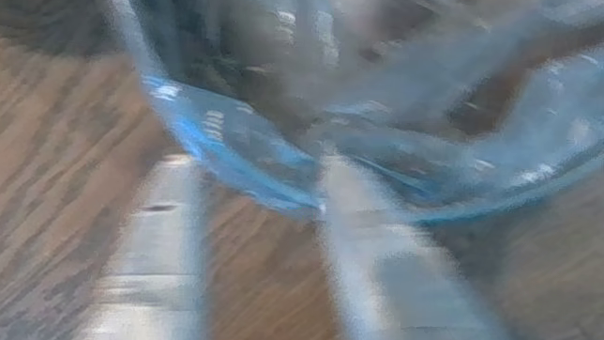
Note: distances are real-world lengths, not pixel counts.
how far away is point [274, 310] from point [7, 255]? Looks like 24.5 cm.
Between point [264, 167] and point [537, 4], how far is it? roughly 8.3 cm
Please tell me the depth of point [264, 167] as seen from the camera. I'd estimate 18.0 cm.
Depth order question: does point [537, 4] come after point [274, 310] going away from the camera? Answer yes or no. No.
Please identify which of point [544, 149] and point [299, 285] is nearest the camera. Point [544, 149].
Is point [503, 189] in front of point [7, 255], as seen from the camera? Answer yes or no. Yes.
